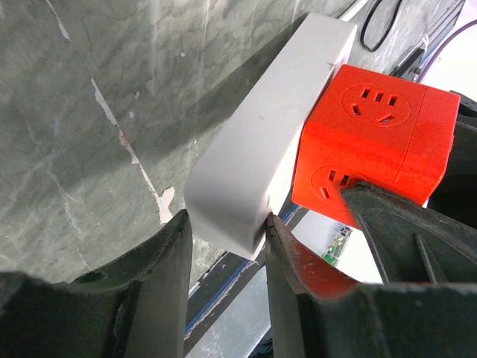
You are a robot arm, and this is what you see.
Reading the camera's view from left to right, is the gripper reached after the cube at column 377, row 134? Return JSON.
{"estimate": "no"}
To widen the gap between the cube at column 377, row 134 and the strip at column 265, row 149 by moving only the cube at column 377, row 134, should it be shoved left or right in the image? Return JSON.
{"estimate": "right"}
